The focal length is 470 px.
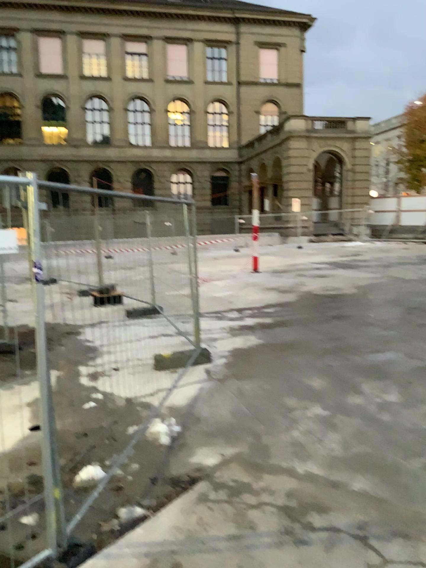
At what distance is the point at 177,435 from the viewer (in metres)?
3.96

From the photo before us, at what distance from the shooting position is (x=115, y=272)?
10.3 feet

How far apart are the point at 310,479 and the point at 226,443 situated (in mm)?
821

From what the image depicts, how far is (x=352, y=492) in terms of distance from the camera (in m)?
2.94

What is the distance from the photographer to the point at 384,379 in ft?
16.0

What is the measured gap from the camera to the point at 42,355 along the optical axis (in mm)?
2213

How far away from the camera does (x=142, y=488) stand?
3127 mm

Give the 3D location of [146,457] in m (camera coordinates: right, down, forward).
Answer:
(-0.50, 1.37, 3.60)

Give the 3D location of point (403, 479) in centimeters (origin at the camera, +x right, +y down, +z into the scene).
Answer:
(126, 132, 309)

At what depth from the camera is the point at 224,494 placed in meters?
2.98

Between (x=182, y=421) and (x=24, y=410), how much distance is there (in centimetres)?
169

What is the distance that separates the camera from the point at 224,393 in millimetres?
4789

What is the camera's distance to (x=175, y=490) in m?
3.08

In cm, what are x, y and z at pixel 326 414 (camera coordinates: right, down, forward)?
(100, 120, 414)
